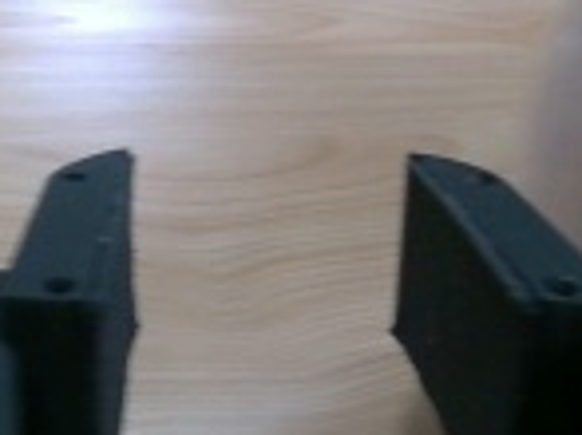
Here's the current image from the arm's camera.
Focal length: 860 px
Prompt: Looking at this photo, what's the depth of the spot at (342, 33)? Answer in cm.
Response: 31.1 cm

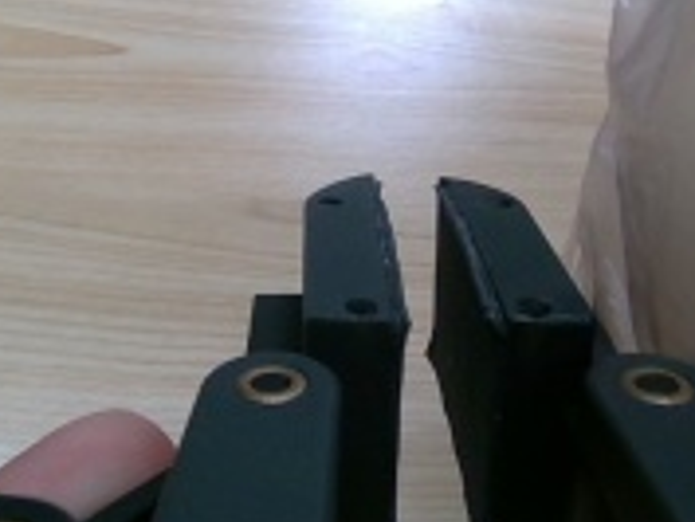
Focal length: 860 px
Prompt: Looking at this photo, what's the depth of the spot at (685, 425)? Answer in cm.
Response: 6.7 cm

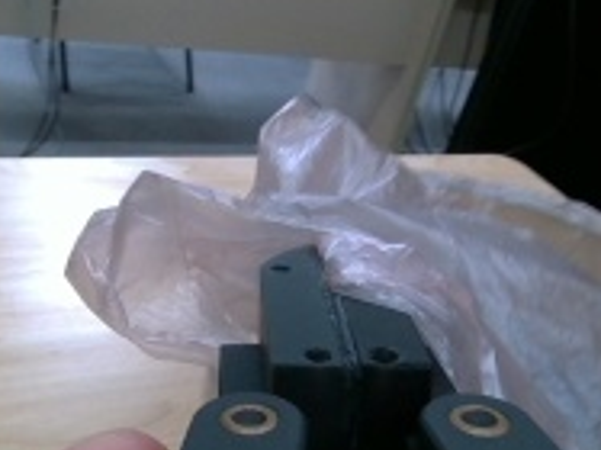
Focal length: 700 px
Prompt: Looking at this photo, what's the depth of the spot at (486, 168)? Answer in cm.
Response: 66.3 cm

